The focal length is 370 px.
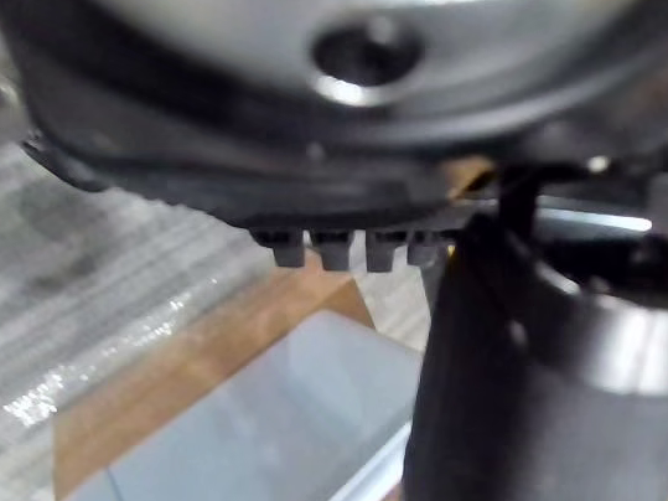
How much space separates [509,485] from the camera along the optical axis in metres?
0.047

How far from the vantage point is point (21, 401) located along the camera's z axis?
0.629 m

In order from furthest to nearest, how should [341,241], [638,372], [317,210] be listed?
[341,241]
[317,210]
[638,372]

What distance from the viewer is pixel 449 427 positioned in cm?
5.7

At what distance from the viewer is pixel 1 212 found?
564mm

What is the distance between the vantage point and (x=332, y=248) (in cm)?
12.9

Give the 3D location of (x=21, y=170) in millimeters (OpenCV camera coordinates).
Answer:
(-434, -109, 563)

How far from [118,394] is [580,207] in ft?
2.386

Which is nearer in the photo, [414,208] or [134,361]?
[414,208]

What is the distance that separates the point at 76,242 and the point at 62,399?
0.274 meters

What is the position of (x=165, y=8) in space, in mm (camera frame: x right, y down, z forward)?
(-17, -24, 41)

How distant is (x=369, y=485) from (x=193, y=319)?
1.521 ft

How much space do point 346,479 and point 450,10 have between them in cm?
39.5

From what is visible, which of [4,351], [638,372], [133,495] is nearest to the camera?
[638,372]

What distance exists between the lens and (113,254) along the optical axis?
647 mm

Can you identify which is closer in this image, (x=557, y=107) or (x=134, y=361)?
(x=557, y=107)

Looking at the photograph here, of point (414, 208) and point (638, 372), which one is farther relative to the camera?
point (414, 208)

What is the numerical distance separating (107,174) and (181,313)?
67.5 cm

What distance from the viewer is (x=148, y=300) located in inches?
26.63

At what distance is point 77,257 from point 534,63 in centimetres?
72.8

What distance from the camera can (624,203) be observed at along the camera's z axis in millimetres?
48

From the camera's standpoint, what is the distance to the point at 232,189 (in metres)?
0.059

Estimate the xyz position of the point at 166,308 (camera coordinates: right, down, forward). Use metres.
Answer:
(-0.300, 0.106, 0.689)
